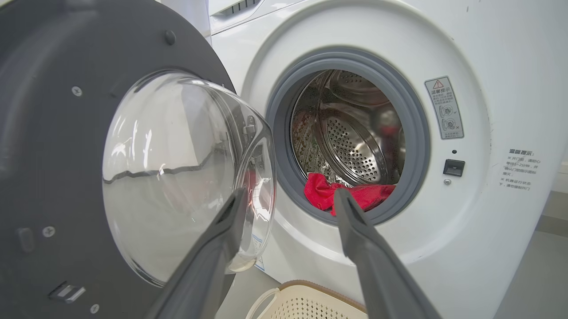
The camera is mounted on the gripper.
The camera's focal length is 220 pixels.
Q1. In this picture, how far from the camera is the spot at pixel (235, 45)?
A) 22.7 centimeters
B) 43.6 centimeters
A1. B

Q2. What depth would a depth sensor at the camera report for the red clothes near (323, 191)?
A) 107.4 centimeters
B) 50.0 centimeters
A2. B

Q3. how far away is the spot at pixel (145, 23) from the red clothes near (323, 191)
A) 41.2 centimeters
B) 83.7 centimeters
A3. A

Q4. What is the distance between the camera and the spot at pixel (375, 76)?
A) 54.1 centimeters
B) 29.8 centimeters
A4. B

Q5. the spot at pixel (123, 301) vs the spot at pixel (49, 205), which is further away
A) the spot at pixel (123, 301)
B) the spot at pixel (49, 205)
A5. A

Q6. How far is the spot at pixel (145, 23) from where the picture was taken?
A) 39.1 centimeters
B) 20.4 centimeters
A6. B

Q7. Relative to the spot at pixel (376, 216), how far back does the spot at pixel (312, 289) sit?
A) 22.4 centimeters
B) 38.5 centimeters
C) 66.1 centimeters
D) 13.0 centimeters
A7. D

